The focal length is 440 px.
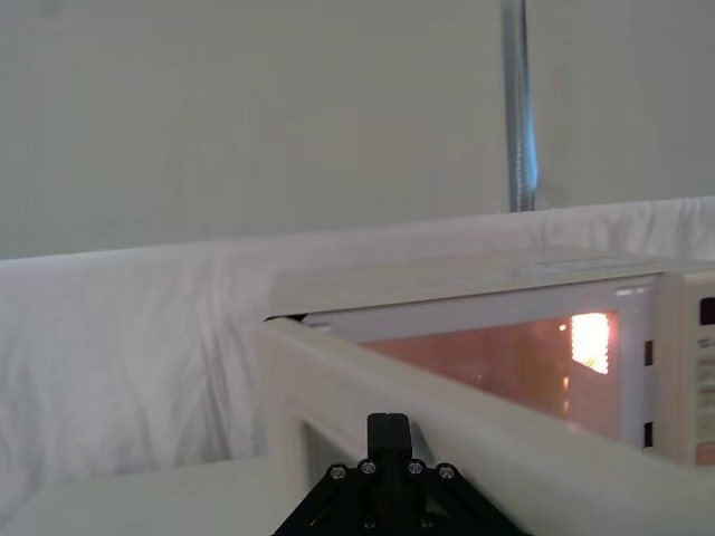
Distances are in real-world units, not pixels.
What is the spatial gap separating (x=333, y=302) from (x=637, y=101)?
0.99 meters

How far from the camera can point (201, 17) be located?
848 millimetres

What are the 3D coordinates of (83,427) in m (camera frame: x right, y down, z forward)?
(-0.411, 0.234, 0.648)

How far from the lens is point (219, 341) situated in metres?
0.66

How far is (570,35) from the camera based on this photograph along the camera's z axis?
3.106 ft

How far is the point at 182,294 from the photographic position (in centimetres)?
65.2

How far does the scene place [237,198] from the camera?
898 mm

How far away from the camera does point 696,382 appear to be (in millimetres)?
382

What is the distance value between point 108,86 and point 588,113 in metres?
1.00

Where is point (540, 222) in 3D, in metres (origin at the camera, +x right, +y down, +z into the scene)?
(0.290, -0.075, 0.715)

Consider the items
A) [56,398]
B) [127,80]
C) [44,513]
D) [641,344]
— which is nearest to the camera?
[641,344]

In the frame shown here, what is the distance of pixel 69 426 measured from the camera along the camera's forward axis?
2.119ft

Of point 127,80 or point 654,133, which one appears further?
point 654,133

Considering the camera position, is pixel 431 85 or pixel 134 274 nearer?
pixel 134 274

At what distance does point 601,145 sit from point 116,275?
1.00 metres

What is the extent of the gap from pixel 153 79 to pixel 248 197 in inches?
11.24

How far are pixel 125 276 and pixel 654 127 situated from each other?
44.09 inches

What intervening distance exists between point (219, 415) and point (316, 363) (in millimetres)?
509

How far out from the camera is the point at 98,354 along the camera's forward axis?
643mm

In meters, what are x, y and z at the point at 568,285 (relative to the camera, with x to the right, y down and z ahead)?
(0.164, 0.013, 0.350)

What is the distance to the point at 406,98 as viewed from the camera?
0.92 meters

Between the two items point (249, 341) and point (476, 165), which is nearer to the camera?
point (249, 341)

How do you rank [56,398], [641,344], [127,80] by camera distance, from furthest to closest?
1. [127,80]
2. [56,398]
3. [641,344]
